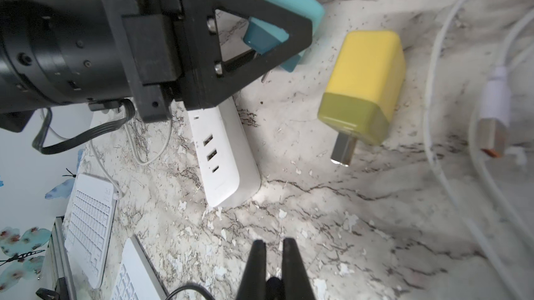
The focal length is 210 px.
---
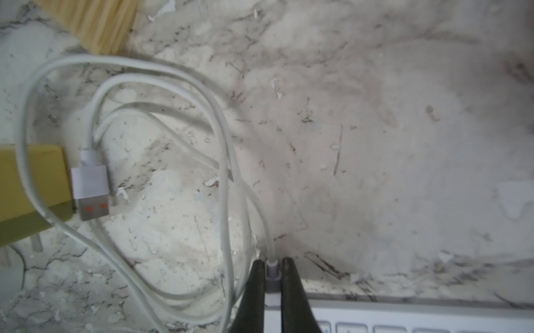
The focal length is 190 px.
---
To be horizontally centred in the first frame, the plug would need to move left.
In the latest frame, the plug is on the left.
